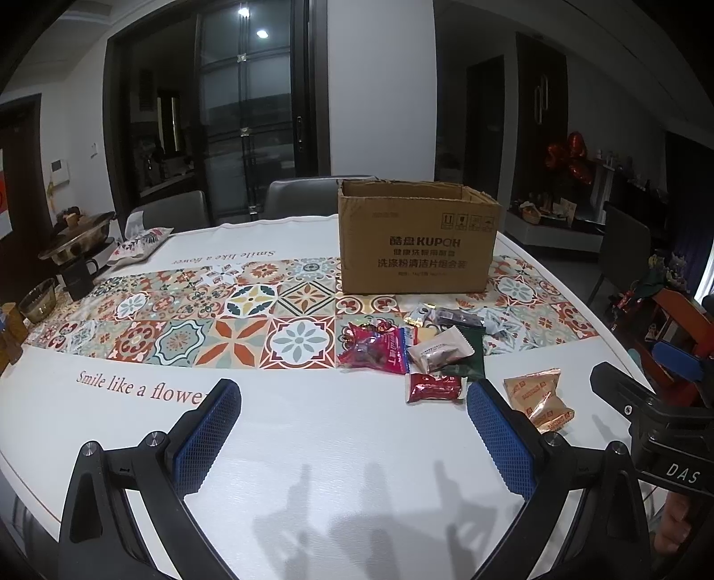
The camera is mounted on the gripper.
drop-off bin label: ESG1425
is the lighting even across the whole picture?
no, the table is fairly bright but the edges and background are quite dark.

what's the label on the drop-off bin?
ESG1425

Say how far the spot at pixel [468, 463] is from the open cardboard box at [417, 243]. Roughly is fine. Reply in plain English.
~0.28 m

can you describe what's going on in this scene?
a black gripper is reaching over a table with a white cover that has a patterned tile-style band across it. there's a cardboard box towards the back and a small group of wrapped packets in front of it. behind the table are dark chairs, a glass door and a dim room with some red balloons.

Which would the camera see as farther away: the spot at pixel [202, 241] or the spot at pixel [158, 190]? Reply in plain English.
The spot at pixel [158, 190] is more distant.

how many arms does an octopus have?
eight

closest to cam between the open cardboard box at [417, 243] and the white tablecloth at [313, 446]? Reply in plain English.
The white tablecloth, by the look of it.

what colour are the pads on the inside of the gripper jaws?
blue

Give me the range from the camera to the printed bag at [141, 243]. Roughly is fine. Reply in plain English.
0.57 m, roughly.

